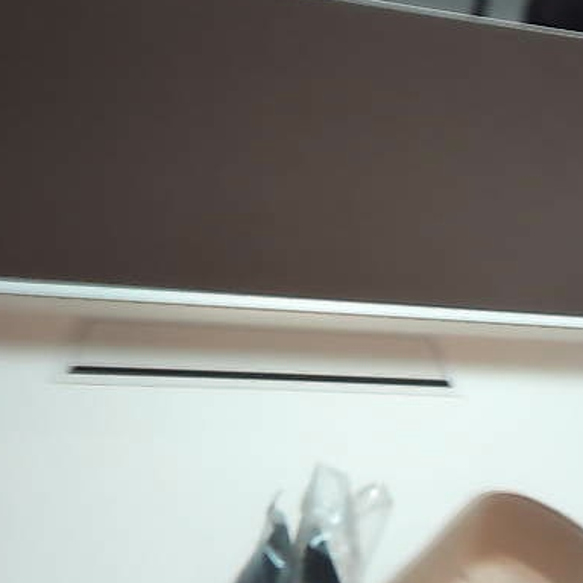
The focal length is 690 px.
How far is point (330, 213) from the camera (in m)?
0.75
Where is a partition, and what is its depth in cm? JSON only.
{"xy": [319, 154], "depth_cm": 71.1}
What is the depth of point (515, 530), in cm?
51.3
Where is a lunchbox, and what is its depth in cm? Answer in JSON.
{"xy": [500, 577], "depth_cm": 50.1}
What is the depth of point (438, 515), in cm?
55.0
